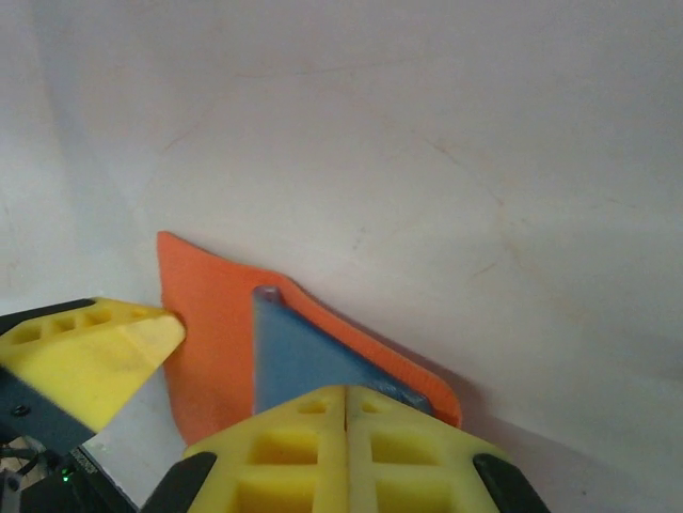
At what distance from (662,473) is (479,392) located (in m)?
0.036

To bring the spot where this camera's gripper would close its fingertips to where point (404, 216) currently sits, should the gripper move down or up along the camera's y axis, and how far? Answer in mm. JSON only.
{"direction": "up", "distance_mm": 43}

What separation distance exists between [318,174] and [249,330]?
0.213ft

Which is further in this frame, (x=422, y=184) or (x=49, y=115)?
(x=49, y=115)

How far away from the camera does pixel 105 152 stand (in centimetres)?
19.5

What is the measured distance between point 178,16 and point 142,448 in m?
0.244

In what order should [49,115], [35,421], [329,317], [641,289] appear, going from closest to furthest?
[641,289] < [329,317] < [35,421] < [49,115]

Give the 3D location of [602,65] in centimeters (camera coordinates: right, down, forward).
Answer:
(4.4, -3.2, 7.0)

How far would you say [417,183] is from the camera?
9.7 cm

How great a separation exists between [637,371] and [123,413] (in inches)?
11.24

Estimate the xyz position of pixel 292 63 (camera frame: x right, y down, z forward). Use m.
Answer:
(-0.012, -0.052, 0.112)

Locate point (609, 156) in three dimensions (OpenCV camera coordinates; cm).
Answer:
(4.7, -1.7, 7.2)

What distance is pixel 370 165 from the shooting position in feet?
0.341

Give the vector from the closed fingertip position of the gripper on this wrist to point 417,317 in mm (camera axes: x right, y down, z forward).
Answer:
(18, -18, 12)

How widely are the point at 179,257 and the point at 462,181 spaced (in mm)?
122

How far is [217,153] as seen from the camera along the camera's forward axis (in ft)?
0.466

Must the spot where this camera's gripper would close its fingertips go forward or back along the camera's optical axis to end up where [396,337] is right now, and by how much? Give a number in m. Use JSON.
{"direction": "forward", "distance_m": 0.017}

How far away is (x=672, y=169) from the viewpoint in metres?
0.067

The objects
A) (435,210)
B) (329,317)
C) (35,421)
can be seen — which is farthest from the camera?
(35,421)

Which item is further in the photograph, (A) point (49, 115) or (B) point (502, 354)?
(A) point (49, 115)

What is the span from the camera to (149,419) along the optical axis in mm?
241

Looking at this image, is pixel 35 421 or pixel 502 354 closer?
pixel 502 354

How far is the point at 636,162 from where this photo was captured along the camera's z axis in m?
0.070

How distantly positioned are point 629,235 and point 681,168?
13mm

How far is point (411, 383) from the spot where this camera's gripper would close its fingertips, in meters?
0.021

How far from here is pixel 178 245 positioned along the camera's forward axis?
16.8 centimetres

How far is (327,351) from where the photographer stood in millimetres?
119
